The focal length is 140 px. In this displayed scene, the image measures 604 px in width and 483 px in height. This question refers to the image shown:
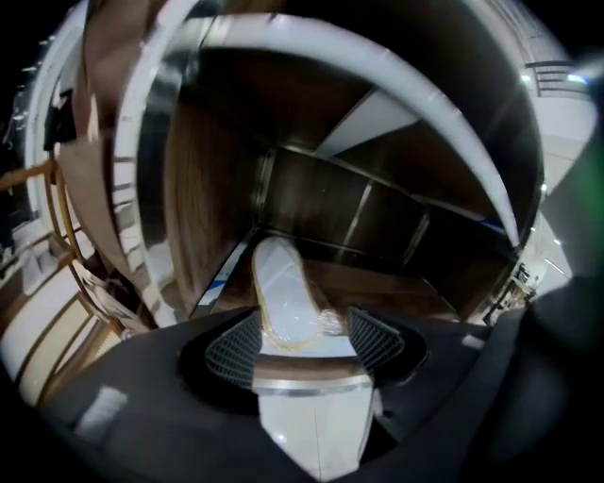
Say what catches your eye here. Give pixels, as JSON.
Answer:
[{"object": "white slipper", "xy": [288, 298]}]

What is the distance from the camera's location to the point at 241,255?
0.321m

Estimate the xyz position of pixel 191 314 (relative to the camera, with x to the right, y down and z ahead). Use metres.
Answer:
(-0.165, 0.112, 0.163)

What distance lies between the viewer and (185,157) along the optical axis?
97 mm

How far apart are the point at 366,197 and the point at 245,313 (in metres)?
0.466

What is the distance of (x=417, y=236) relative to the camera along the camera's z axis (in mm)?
465

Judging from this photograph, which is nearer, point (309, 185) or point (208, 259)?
point (208, 259)

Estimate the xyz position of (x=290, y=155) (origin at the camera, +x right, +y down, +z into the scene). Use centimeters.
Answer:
(-3.8, -24.3, 37.9)

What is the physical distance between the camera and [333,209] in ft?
1.493

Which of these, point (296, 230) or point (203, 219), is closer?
point (203, 219)

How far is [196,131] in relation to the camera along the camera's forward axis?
9.7 cm

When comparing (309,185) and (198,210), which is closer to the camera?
(198,210)

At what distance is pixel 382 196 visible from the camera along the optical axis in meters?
0.426

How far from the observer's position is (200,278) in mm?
187

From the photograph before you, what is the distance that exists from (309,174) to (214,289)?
0.378m

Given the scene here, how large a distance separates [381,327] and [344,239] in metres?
0.457

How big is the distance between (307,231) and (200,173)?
384 mm

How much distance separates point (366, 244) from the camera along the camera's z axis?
0.504m
